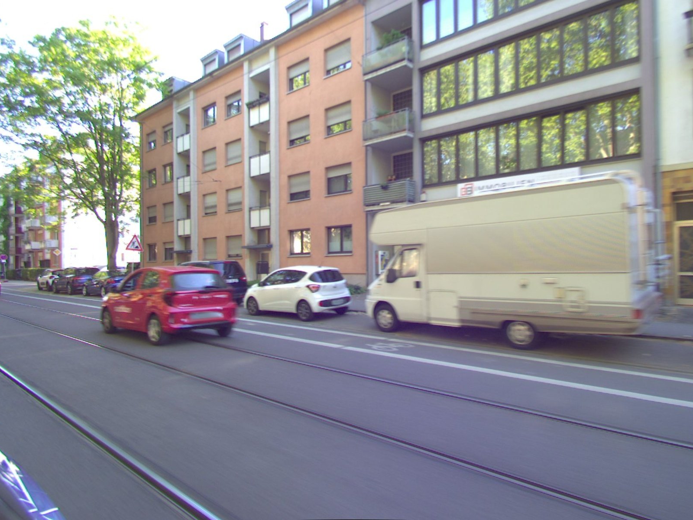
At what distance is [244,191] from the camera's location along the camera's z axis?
83.9ft

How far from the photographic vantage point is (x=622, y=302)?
6.58 meters

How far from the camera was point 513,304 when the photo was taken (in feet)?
25.6

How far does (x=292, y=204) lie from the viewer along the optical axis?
23.1 m

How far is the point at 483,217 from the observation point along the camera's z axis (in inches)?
319

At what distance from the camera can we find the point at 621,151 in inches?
523

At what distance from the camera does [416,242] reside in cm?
918

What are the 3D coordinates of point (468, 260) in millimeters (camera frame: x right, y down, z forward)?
(2403, 7, 8466)

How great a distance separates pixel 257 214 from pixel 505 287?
18923 mm

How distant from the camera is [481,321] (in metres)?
8.23

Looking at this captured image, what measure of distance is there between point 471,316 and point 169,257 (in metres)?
29.7

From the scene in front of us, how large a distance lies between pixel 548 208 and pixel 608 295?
166cm

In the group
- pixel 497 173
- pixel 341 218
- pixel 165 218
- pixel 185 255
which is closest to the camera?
pixel 497 173

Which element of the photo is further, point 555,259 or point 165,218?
point 165,218

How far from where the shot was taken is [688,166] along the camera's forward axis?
1180 cm

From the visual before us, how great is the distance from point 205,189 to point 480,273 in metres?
24.5

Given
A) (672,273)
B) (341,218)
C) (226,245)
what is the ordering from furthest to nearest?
(226,245), (341,218), (672,273)

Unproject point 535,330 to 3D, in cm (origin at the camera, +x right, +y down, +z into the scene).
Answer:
(336, 122, 761)

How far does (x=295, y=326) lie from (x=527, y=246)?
678 centimetres

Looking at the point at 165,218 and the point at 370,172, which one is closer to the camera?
the point at 370,172

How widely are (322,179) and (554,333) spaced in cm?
1579

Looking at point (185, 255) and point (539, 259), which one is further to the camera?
point (185, 255)

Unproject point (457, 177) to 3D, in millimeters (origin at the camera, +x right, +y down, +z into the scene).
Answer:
(4310, -3112, 16768)
